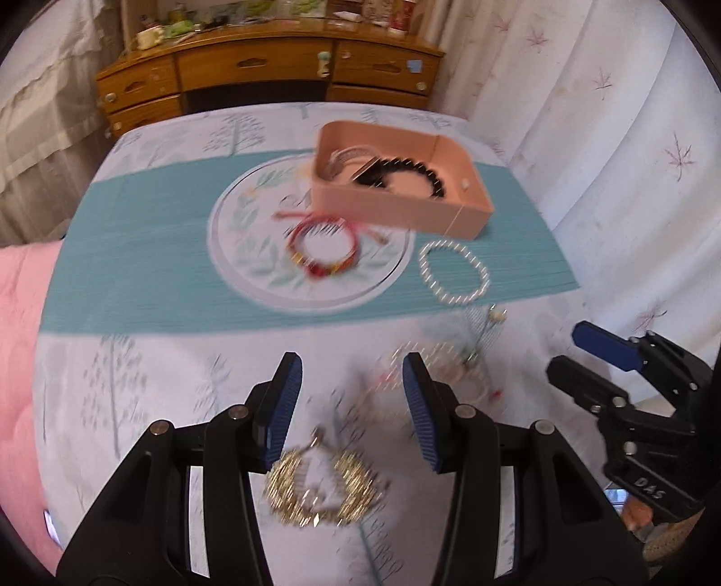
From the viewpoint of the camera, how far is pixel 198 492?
0.13m

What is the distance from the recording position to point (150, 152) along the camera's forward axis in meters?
0.29

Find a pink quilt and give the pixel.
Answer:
(18, 361)

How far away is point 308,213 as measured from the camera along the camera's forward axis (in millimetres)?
259

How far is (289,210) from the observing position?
0.26m

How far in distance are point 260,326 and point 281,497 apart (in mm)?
128

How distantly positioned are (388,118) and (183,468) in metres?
0.48

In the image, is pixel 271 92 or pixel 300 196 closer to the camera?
pixel 300 196

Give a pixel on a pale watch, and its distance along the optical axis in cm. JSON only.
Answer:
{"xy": [342, 158], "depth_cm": 29.7}

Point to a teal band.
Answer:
(134, 251)

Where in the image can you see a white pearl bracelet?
(453, 269)

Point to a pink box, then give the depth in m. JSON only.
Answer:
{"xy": [405, 207], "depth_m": 0.242}

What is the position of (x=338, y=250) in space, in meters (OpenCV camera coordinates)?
(-0.013, -0.031, 0.246)

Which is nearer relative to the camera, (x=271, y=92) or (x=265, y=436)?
(x=265, y=436)

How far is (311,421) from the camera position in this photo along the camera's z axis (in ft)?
0.57

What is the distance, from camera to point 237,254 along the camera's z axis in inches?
9.03

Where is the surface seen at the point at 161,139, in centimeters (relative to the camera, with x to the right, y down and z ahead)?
(-29.7, -22.6, 30.7)

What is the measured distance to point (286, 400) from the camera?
92 millimetres

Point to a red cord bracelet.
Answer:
(324, 248)

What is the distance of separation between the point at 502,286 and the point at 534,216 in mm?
168

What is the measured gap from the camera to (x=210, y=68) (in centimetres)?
57.2

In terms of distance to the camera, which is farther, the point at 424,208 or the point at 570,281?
the point at 570,281

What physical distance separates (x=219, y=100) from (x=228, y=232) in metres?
0.78
